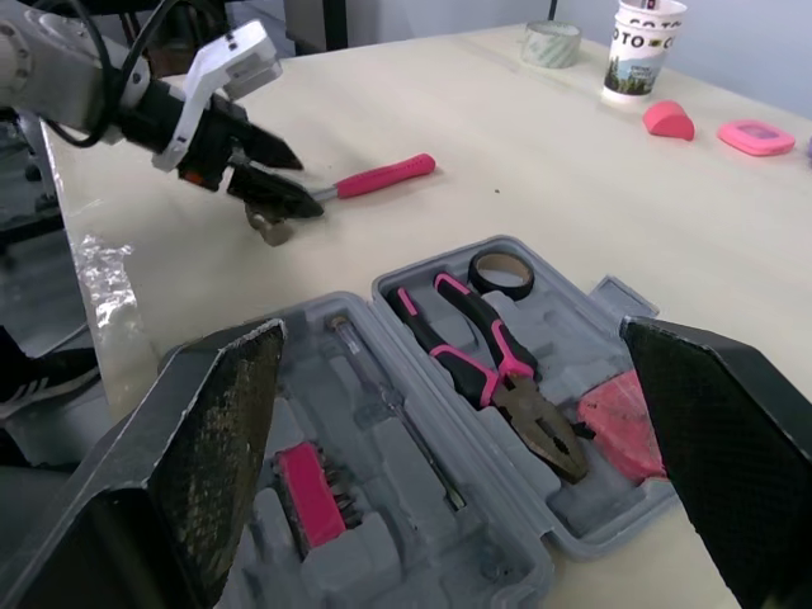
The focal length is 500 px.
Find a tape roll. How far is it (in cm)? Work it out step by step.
Pixel: (551, 41)
Opposite edges: (525, 40), (578, 49)
Size in the image = sqrt((578 - 525)^2 + (49 - 40)^2) = 54 px
Real size ≈ 7.5 cm
Distance = focal length * real size / size in the image = 500 * 7.5 / 54 = 69.4 cm
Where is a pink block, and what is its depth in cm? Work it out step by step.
Pixel: (666, 119)
Opposite edges: (645, 115), (691, 122)
Size in the image = sqrt((691 - 645)^2 + (122 - 115)^2) = 47 px
Real size ≈ 4.8 cm
Distance = focal length * real size / size in the image = 500 * 4.8 / 47 = 51.1 cm
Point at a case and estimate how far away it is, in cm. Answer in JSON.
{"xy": [419, 552], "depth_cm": 21.1}
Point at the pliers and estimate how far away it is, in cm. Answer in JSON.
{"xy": [509, 387], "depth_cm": 27.1}
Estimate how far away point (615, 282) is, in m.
0.317
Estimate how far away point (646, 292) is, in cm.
36.2
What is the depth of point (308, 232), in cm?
39.9
